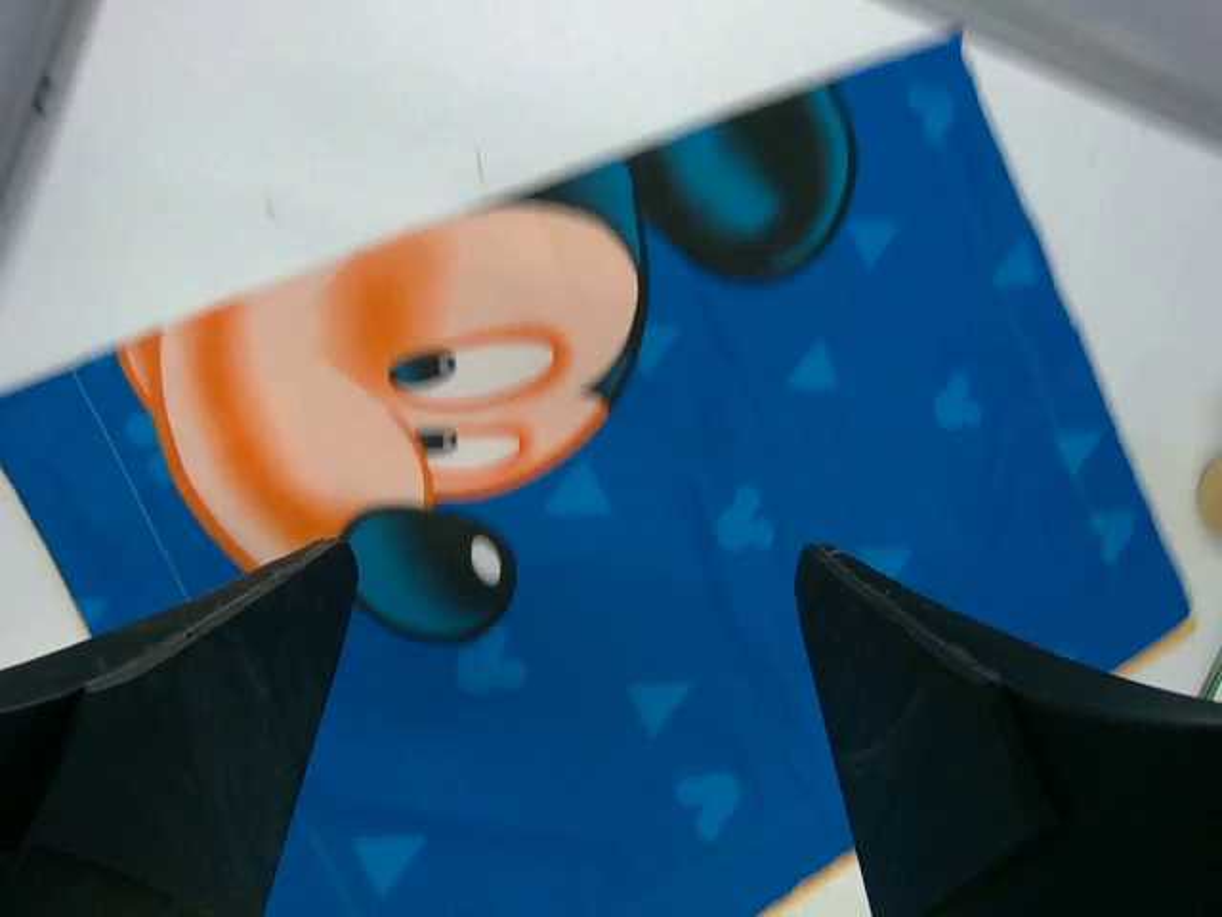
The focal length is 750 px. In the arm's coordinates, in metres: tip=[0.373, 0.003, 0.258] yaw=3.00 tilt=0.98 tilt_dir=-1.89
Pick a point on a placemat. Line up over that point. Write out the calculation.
Placemat: pixel (764, 478)
Where the gripper would land: (473, 539)
Offset right in the picture: about 0.159 m
Offset up in the picture: about 0.033 m
Picture right, in the arm's axes = (cos(yaw), sin(yaw)) = (cos(3.00), sin(3.00)) = (-0.990, 0.141)
Picture up, in the arm's axes = (-sin(yaw), cos(yaw)) = (-0.141, -0.990)
Move = offset right * picture right + offset up * picture up = 0.159 * (-0.990, 0.141) + 0.033 * (-0.141, -0.990) = (-0.162, -0.010) m
Target = tip + move = (0.373, 0.003) + (-0.162, -0.010) = (0.211, -0.007) m
Distance to move = sqrt((-0.162)^2 + (-0.010)^2) = 0.162 m
Lined up before the move (within 0.02 m)? 0.162 >= 0.02, so no
